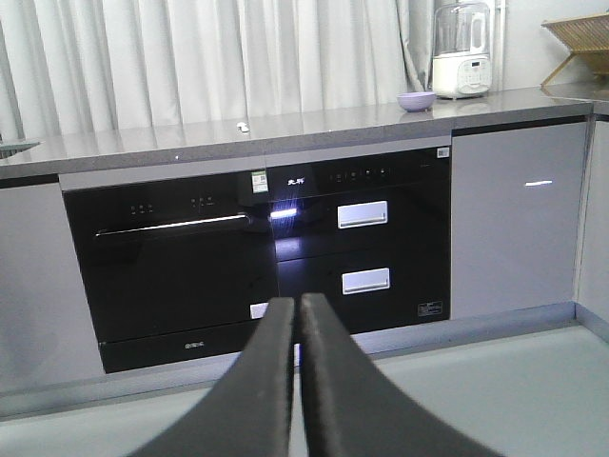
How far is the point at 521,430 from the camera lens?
4.309ft

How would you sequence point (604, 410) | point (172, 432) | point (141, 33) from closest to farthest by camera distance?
point (172, 432), point (604, 410), point (141, 33)

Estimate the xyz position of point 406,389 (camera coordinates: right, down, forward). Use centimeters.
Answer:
(36.2, 58.2, 151.6)

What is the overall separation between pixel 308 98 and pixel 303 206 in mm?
694

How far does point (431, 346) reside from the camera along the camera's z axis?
1.712 meters

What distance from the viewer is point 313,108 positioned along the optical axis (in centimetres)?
201.1

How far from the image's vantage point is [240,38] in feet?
6.270

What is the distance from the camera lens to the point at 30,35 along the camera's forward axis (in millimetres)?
1840

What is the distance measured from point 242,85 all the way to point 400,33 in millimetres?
693

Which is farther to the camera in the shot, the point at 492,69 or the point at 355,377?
the point at 492,69

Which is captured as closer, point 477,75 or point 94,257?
point 94,257

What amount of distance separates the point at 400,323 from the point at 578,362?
22.83 inches

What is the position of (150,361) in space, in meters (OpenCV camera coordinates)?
(-0.466, 0.502, 1.550)

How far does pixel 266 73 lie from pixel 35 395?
1.442 meters

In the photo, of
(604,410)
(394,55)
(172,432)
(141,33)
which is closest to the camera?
(172,432)

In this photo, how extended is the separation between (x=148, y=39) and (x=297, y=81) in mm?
609

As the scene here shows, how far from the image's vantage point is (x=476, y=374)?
1.558 m

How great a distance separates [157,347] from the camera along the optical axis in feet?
5.043

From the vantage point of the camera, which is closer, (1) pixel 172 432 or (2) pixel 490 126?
(1) pixel 172 432

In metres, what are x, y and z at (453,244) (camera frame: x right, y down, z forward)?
(0.539, 0.123, 1.594)

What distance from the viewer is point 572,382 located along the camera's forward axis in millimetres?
1476

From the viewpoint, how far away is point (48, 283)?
1409mm

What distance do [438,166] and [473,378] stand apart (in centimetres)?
69.7
